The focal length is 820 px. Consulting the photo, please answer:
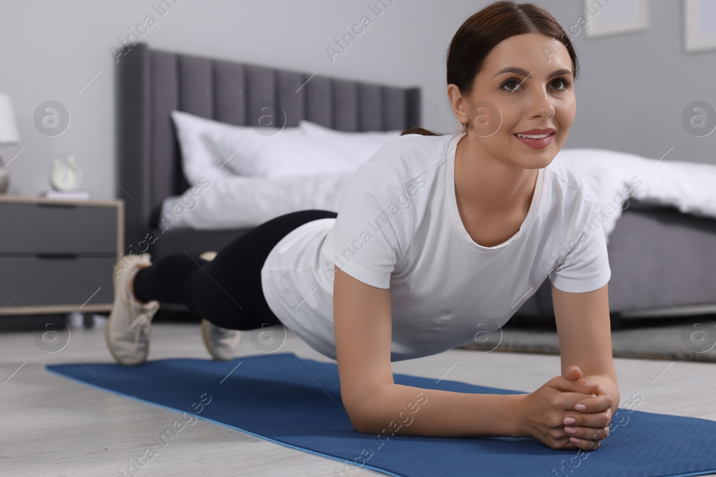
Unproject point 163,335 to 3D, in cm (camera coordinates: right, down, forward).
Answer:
(-81, 40, 346)

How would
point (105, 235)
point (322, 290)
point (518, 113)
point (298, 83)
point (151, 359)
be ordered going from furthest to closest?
1. point (298, 83)
2. point (105, 235)
3. point (151, 359)
4. point (322, 290)
5. point (518, 113)

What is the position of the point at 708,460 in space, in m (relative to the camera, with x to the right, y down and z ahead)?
(0.48, 0.30, 1.12)

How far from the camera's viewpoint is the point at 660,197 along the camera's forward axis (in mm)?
2975

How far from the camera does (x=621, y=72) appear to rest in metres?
5.58

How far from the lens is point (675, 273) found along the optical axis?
3.15 metres

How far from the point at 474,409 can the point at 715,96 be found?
4627 millimetres

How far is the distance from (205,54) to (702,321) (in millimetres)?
2908

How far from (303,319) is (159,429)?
33cm

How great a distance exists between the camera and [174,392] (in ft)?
6.11

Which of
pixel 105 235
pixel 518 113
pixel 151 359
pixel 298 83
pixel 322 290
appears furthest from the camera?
pixel 298 83

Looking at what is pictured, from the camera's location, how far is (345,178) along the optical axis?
3.28 metres

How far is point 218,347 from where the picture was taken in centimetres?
244

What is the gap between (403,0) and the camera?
5.52 m

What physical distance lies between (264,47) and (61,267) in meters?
1.88

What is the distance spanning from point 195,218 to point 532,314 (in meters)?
1.72

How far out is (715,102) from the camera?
5171 millimetres

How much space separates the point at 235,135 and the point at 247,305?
2606 millimetres

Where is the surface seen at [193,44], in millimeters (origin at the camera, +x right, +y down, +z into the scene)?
(-903, -1067, 4529)

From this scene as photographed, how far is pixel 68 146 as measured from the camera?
13.7ft

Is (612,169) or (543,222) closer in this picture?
(543,222)

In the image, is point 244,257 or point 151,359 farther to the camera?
point 151,359

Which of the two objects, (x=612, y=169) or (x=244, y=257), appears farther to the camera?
(x=612, y=169)
